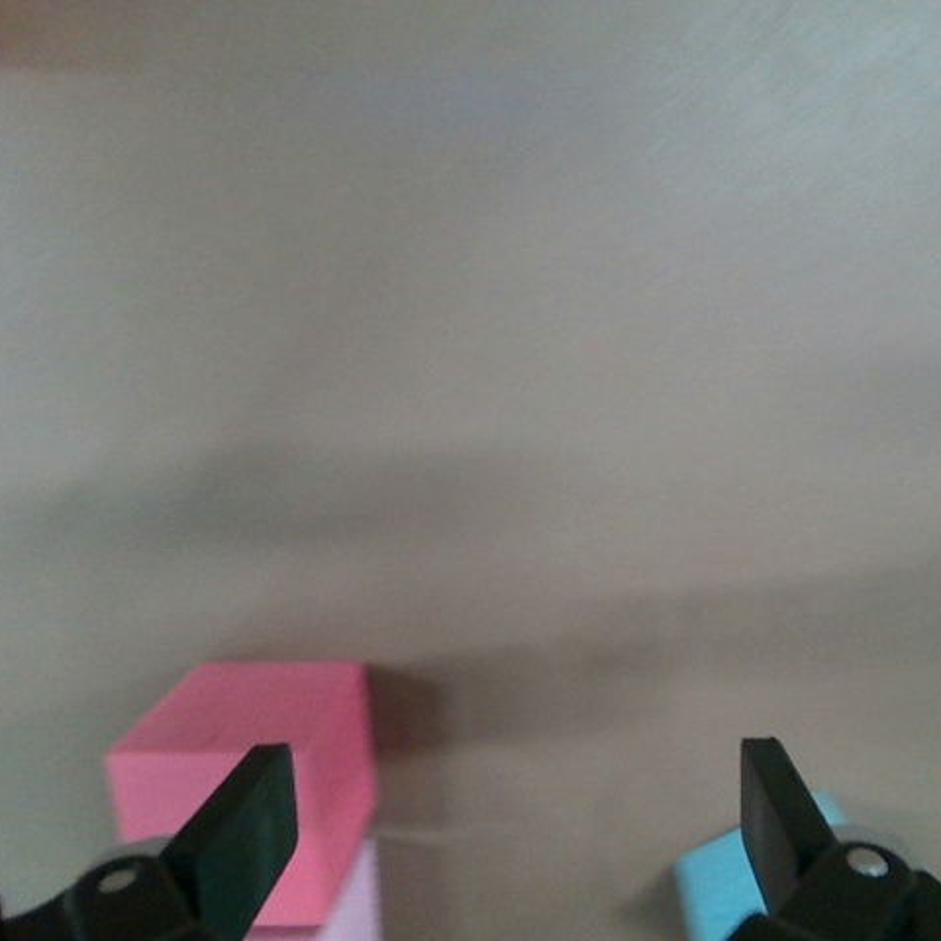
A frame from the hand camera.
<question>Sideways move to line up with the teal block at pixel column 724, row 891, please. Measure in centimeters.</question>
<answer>right 6.8 centimeters</answer>
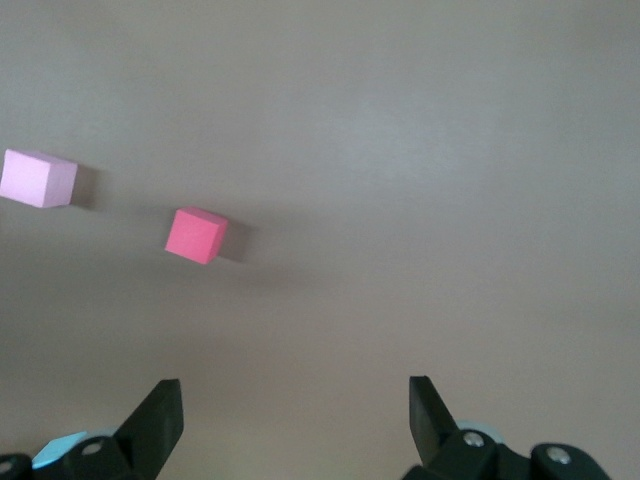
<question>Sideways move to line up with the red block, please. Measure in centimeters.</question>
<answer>left 15.9 centimeters</answer>
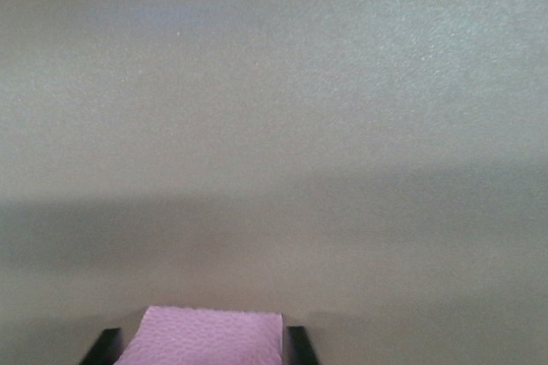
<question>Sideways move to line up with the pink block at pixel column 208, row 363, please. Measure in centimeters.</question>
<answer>right 0.3 centimeters</answer>
